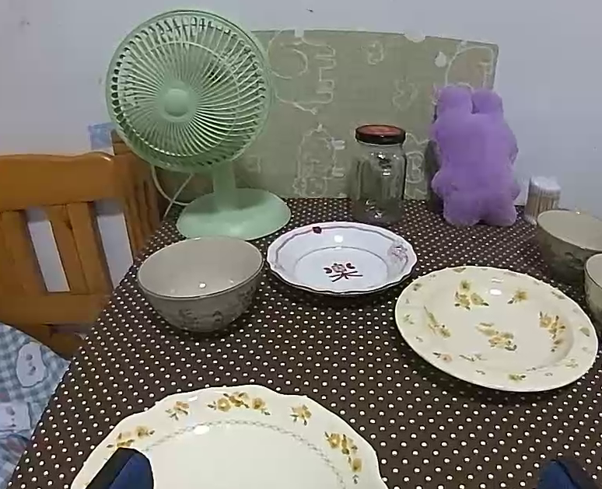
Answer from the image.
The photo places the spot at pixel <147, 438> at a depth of 324 millimeters.
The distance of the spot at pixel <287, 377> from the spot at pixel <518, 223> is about 498 millimeters.
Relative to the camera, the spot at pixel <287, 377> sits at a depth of 417 millimeters.
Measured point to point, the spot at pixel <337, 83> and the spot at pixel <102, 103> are 395 millimeters apart.
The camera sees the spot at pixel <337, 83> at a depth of 735 millimeters.
